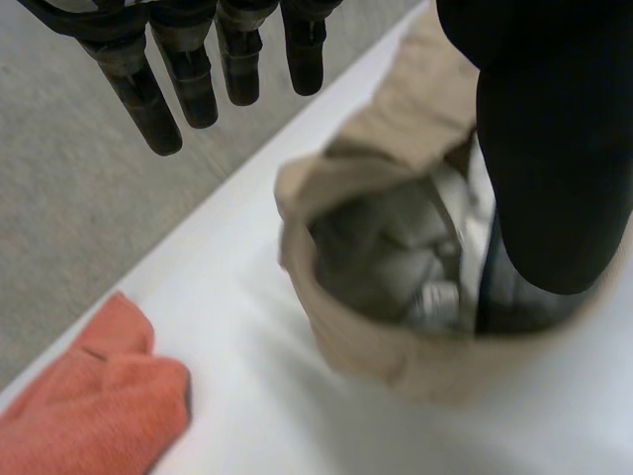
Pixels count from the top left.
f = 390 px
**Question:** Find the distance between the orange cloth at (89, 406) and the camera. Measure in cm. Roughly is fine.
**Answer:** 30cm

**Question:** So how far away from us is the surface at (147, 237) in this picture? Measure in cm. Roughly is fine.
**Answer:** 67cm

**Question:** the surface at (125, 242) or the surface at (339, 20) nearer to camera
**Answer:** The surface at (125, 242)

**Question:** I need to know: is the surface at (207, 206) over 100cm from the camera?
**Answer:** No

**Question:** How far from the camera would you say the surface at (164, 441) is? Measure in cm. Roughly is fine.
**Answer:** 27cm

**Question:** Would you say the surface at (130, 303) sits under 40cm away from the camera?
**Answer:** No

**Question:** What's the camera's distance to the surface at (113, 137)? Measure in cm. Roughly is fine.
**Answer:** 61cm

